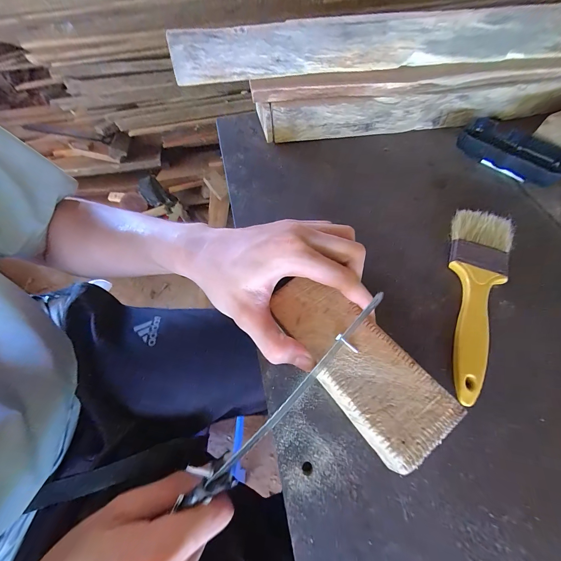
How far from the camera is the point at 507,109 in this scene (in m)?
0.337

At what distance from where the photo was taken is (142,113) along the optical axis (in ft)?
3.511

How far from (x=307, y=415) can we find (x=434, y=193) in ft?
0.887

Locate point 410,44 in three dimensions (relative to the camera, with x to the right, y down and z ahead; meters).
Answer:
(0.146, -0.265, 0.289)

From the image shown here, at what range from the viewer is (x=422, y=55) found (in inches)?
12.05

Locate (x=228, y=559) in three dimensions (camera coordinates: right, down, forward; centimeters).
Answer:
(-5.9, 31.6, 29.2)

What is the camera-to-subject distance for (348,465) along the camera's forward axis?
0.168m

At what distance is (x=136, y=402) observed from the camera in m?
0.325

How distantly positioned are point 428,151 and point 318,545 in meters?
0.386

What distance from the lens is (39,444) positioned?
0.845 feet

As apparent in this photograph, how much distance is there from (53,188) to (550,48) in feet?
1.943

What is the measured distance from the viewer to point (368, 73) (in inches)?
12.34

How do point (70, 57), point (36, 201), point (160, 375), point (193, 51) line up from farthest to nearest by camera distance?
point (70, 57) > point (160, 375) > point (193, 51) > point (36, 201)

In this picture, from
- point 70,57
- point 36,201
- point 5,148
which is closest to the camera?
point 5,148

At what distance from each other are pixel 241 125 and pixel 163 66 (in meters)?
1.015

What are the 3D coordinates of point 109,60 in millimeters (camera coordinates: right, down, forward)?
(-682, -877, 1029)

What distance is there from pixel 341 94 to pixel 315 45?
0.058 metres

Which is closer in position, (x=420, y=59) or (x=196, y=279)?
(x=196, y=279)

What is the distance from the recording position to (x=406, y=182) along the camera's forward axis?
29.3 centimetres

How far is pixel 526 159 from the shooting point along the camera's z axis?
28.3 cm

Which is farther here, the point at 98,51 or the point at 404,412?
the point at 98,51

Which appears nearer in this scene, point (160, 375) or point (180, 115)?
point (160, 375)

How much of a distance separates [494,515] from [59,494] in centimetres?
39.7
